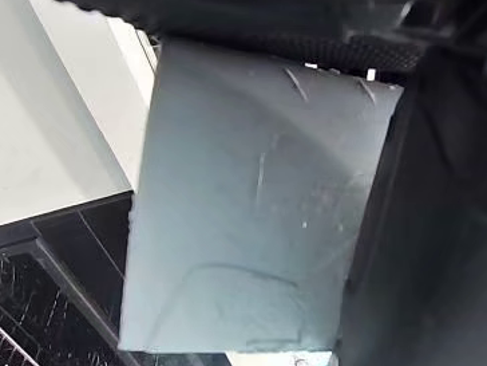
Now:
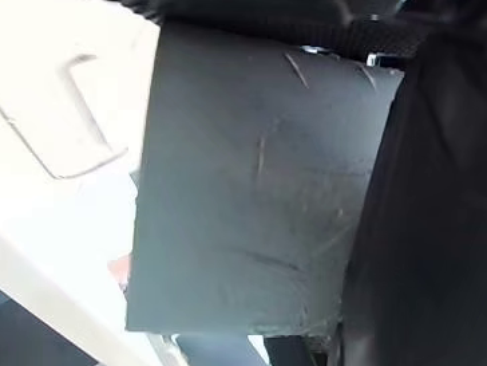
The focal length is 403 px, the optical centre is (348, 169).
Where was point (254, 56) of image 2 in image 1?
moved
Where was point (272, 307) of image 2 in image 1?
moved
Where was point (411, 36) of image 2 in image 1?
on the gripper
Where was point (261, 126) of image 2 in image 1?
moved
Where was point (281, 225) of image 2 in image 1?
moved
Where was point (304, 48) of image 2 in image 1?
moved
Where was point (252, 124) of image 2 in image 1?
moved
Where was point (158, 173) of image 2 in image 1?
moved
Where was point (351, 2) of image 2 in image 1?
on the gripper
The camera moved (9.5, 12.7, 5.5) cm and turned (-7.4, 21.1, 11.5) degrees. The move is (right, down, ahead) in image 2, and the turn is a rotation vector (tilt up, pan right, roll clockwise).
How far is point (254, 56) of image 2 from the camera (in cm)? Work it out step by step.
Same point in image 1: it moved, so can't triangulate
Estimated depth: about 7.1 cm
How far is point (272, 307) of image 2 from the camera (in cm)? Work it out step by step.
Same point in image 1: it moved, so can't triangulate
Estimated depth: about 7.7 cm
